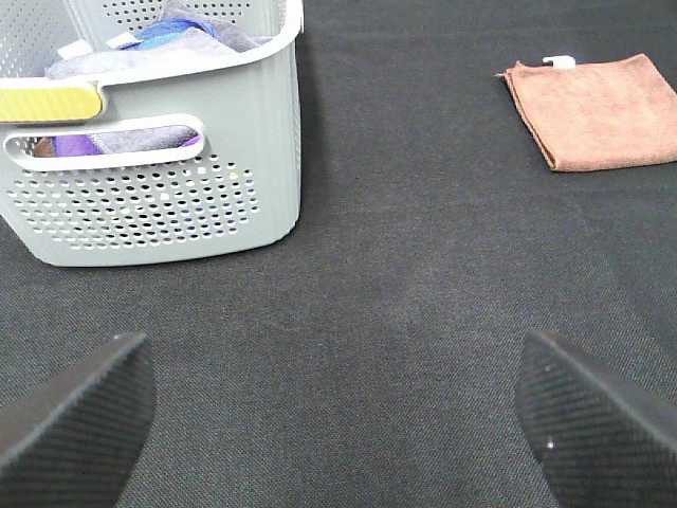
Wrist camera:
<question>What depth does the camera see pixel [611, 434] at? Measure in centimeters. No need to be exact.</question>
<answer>8 cm.</answer>
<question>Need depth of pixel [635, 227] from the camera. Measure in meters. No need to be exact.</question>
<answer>0.45 m.</answer>
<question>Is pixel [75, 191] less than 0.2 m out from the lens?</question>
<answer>Nope.</answer>
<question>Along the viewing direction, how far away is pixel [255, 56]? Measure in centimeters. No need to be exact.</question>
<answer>29 cm.</answer>
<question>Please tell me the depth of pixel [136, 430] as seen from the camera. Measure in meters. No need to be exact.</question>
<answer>0.11 m.</answer>
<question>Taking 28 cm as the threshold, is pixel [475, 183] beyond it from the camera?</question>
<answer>Yep.</answer>
